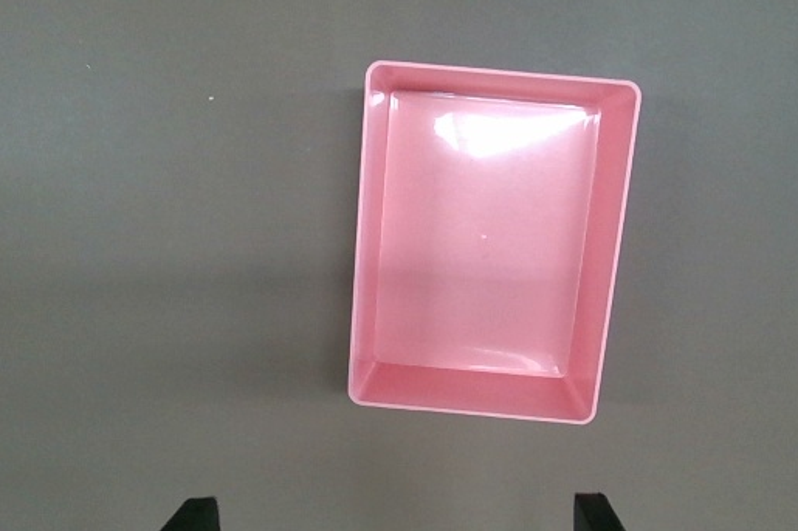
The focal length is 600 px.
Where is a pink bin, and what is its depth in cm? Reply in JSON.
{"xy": [498, 169], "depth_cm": 63.1}
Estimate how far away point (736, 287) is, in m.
0.648
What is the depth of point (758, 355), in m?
0.663
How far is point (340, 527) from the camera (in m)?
0.724
